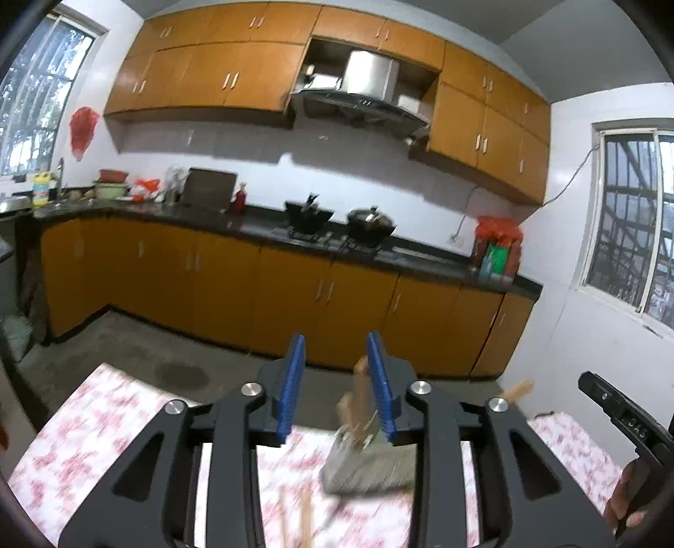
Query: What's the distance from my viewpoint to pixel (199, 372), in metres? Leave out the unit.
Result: 1.24
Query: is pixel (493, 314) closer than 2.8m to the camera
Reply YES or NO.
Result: YES
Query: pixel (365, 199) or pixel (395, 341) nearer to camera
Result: pixel (395, 341)
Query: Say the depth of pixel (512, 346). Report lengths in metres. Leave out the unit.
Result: 1.63
